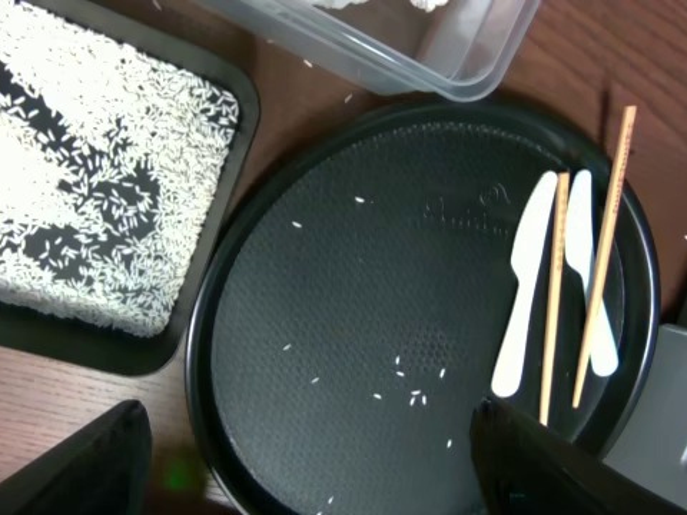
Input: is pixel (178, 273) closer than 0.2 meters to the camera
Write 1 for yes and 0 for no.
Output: 0
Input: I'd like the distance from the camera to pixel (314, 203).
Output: 30.4 centimeters.
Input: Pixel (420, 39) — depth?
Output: 30.0 centimeters.
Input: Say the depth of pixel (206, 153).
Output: 27.9 centimeters.
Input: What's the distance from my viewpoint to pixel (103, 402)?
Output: 30.1 centimeters.
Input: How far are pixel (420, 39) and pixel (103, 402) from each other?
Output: 31.7 centimeters.
